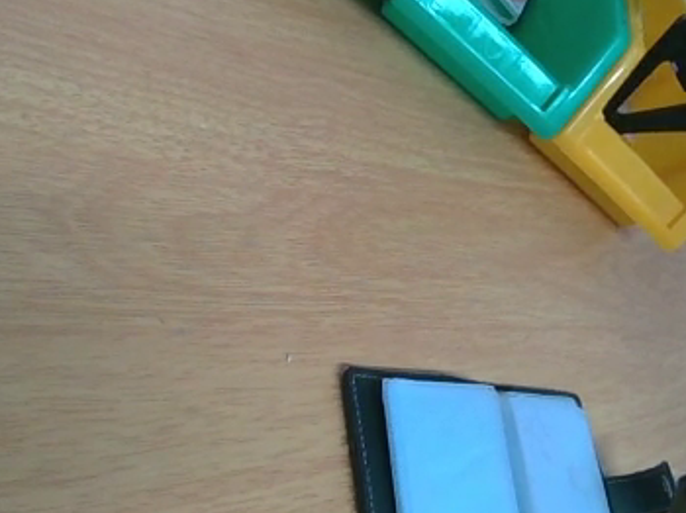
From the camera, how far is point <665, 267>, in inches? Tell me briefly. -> The camera sees point <665, 267> at a depth of 20.8 in.
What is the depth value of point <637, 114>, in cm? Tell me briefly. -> Point <637, 114> sits 47.7 cm from the camera.
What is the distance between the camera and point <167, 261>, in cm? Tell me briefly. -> The z-distance from the camera to point <167, 261> is 25.5 cm.
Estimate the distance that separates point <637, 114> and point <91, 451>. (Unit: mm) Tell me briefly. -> Straight-line distance, point <637, 114> to point <91, 451>: 392 mm.
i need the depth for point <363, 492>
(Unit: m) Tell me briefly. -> Point <363, 492> has a depth from the camera of 0.269 m.
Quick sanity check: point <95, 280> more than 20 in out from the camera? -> no
